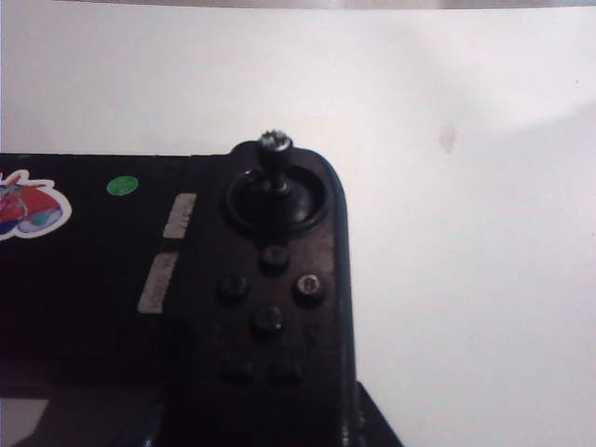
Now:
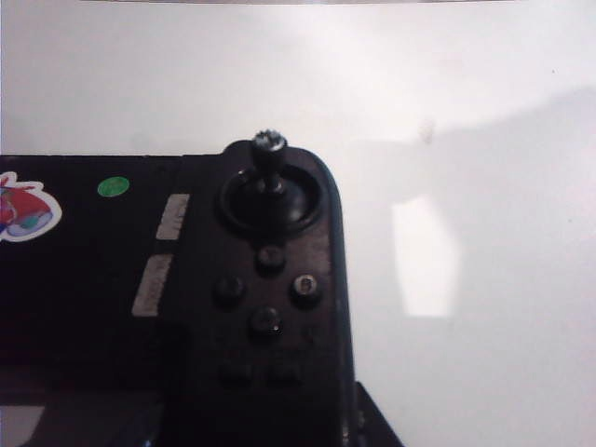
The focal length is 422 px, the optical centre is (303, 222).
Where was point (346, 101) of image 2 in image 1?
[359, 105]
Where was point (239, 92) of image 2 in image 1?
[253, 95]
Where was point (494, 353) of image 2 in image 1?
[503, 360]
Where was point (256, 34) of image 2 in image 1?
[273, 40]
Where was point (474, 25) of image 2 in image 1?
[492, 33]
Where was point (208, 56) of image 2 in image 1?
[224, 60]
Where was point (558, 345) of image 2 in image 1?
[571, 355]
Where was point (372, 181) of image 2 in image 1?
[383, 183]
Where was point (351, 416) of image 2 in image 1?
on the gripper
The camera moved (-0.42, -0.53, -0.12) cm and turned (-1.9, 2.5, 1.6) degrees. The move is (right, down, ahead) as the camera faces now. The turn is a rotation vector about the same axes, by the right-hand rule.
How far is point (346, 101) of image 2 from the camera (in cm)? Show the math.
Match in image 1: (359, 105)
Lens distortion: small
Without the rotation = (359, 105) rotated by (1.9, -2.5, -1.6) degrees = (337, 89)
Disparity in y = 89 - 101 = -12 px
Pixels from centre = 89 - 222 = -133 px
Depth = (focal length · move down - pixels from centre · move ahead) / disparity = (422 · (-0.53) - (-133) · (-0.12)) / (-12) = (-223.66 - 15.96) / (-12) = -239.62 / (-12) = 20.0 cm
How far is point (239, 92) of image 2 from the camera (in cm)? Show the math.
Match in image 1: (253, 95)
Lens distortion: small
Without the rotation = (253, 95) rotated by (1.9, -2.5, -1.6) degrees = (230, 80)
Disparity in y = 80 - 92 = -12 px
Pixels from centre = 80 - 222 = -142 px
Depth = (focal length · move down - pixels from centre · move ahead) / disparity = (422 · (-0.53) - (-142) · (-0.12)) / (-12) = (-223.66 - 17.04) / (-12) = -240.7 / (-12) = 20.1 cm
